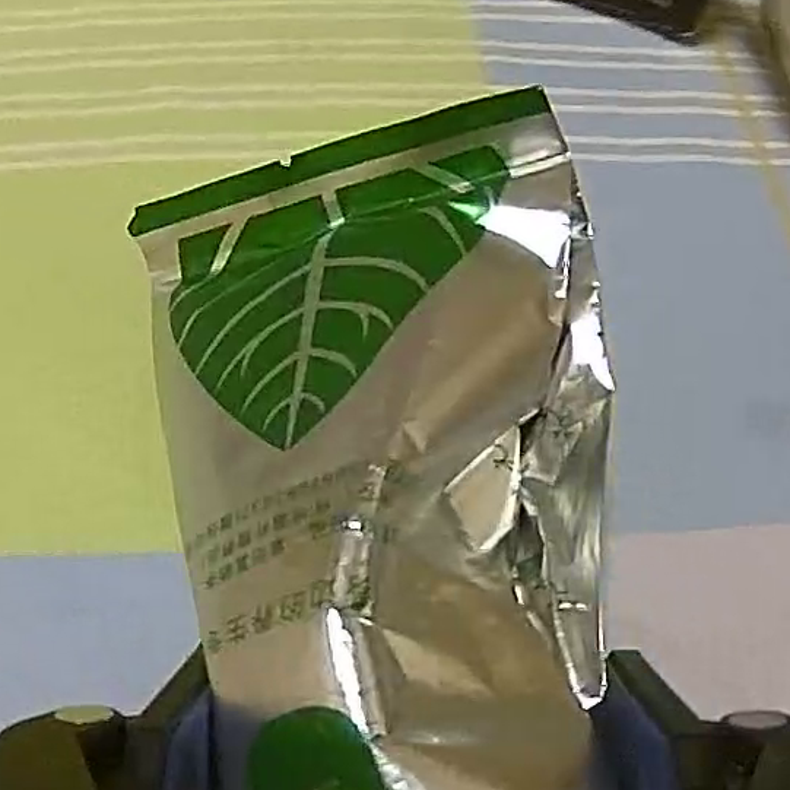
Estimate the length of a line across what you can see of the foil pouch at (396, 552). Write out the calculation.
Real size: about 5.3 cm
Edge pixels: (192, 583), (601, 521)
Apparent size = sqrt((601 - 192)^2 + (583 - 521)^2) = 414 px
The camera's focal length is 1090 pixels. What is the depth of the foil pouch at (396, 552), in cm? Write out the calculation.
Distance = focal length * real size / apparent size = 1090 * 5.3 / 414 = 14.0 cm
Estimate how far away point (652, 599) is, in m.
0.203
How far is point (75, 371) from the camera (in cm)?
21.3
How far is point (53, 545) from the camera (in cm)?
19.4
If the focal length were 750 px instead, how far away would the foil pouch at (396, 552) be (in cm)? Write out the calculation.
Distance = focal length * real size / apparent size = 750 * 5.3 / 414 = 9.6 cm
